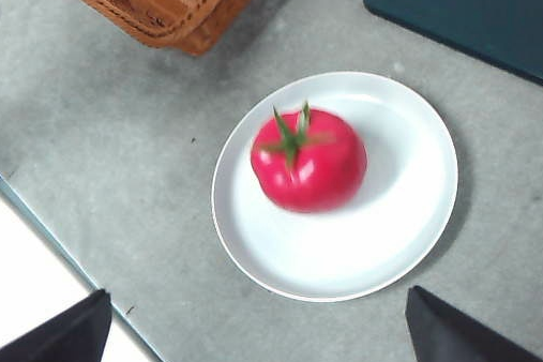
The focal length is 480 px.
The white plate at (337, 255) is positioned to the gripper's right.
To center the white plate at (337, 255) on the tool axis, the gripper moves 57 millimetres right and 101 millimetres down.
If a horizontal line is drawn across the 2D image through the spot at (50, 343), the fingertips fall above it.
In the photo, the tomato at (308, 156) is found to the right of the gripper.
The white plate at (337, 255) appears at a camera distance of 351 millimetres.
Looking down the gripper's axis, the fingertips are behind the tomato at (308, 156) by 206 millimetres.
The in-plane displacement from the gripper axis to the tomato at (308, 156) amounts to 33 millimetres right and 26 millimetres down.
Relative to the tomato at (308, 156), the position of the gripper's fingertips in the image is lower.
